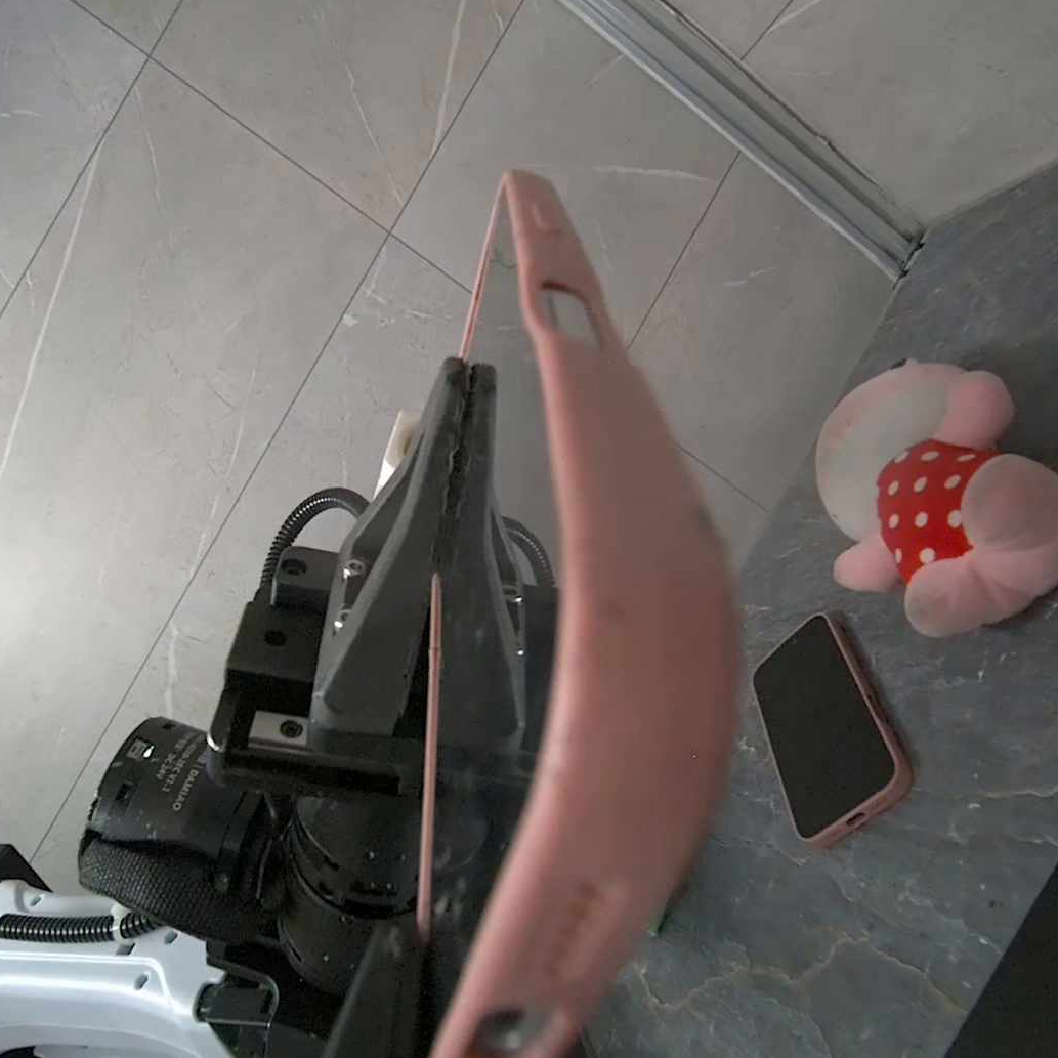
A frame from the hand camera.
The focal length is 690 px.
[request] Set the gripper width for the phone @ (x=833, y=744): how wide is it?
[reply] It measures about 0.073 m.
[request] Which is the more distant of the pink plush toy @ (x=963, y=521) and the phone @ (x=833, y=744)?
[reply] The phone is the farther one.
